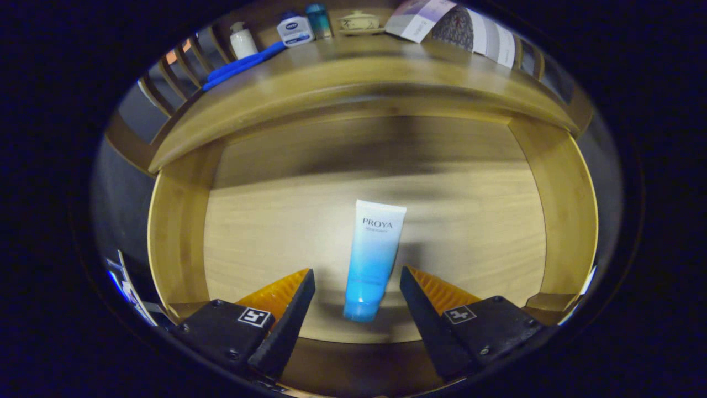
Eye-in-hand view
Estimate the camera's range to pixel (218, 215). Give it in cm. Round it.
Around 19cm.
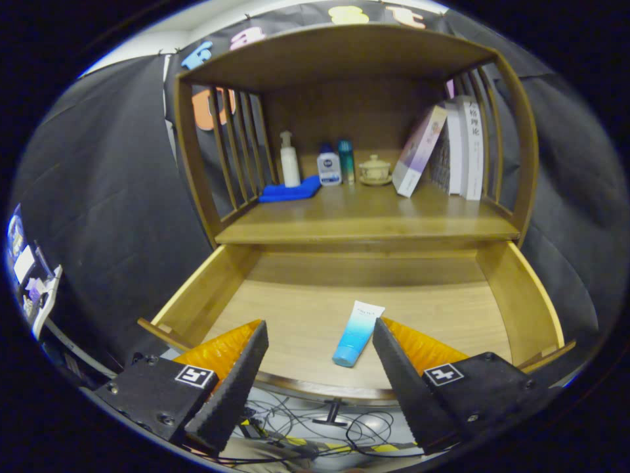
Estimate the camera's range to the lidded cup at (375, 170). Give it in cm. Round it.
Around 48cm.
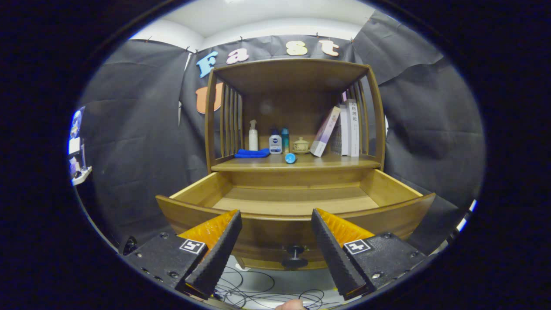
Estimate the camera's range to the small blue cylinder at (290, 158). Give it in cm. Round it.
Around 42cm.
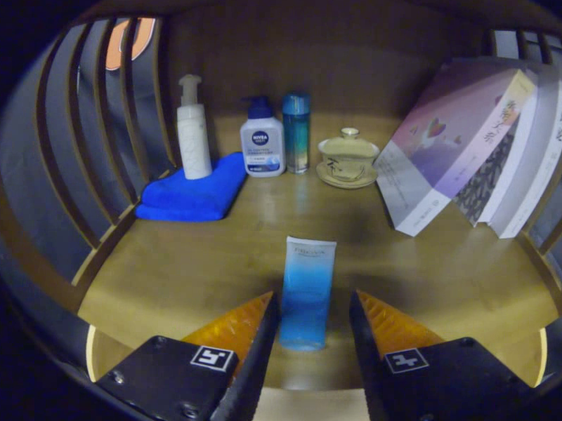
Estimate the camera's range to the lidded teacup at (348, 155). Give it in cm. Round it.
Around 26cm.
